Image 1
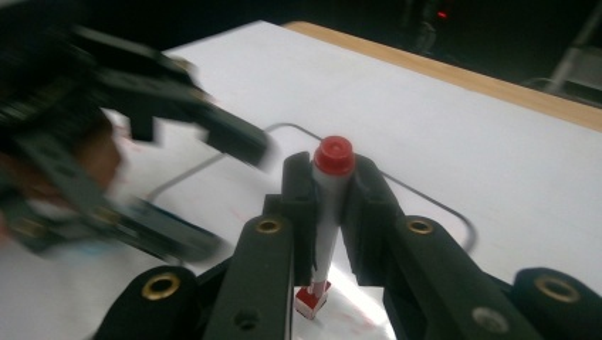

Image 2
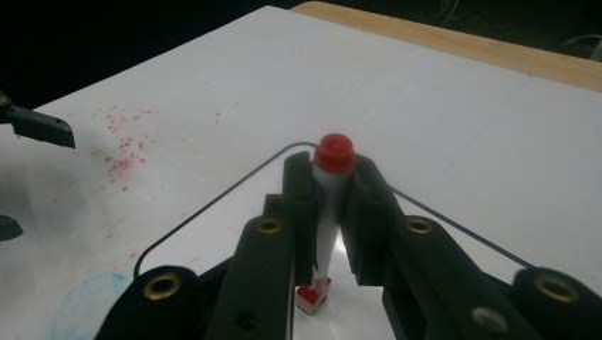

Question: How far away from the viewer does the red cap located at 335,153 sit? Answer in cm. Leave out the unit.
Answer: 8.7

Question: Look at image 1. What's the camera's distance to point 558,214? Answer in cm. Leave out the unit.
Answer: 22.9

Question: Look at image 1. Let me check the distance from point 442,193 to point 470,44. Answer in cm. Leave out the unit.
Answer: 164.2

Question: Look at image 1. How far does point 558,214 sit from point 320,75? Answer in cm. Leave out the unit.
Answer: 29.3

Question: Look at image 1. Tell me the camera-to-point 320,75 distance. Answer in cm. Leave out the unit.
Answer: 41.0

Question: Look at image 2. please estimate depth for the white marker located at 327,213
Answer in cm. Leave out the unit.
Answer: 9.6

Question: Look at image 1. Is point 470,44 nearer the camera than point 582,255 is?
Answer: nope

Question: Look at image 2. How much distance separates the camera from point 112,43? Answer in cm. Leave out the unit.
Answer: 50.7

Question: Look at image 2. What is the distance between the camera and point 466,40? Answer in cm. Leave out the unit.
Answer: 38.8

